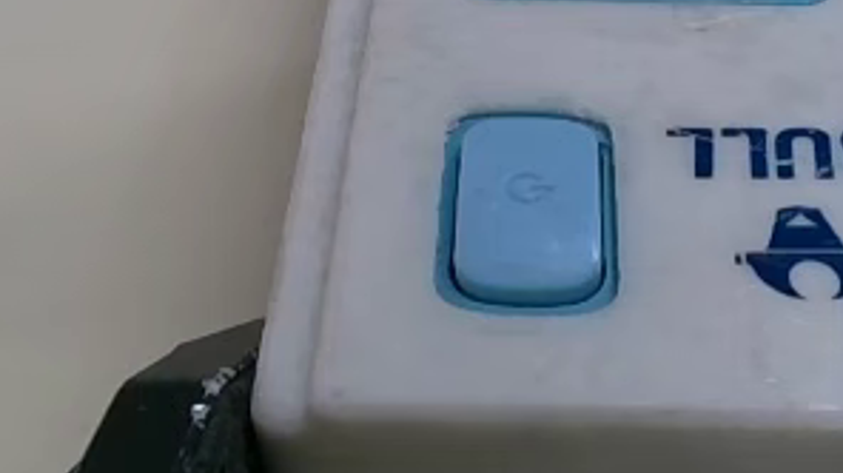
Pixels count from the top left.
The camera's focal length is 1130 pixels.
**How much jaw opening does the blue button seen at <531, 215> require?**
1.1 centimetres

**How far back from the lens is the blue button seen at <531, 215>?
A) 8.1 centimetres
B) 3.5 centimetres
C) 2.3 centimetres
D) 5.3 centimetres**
A

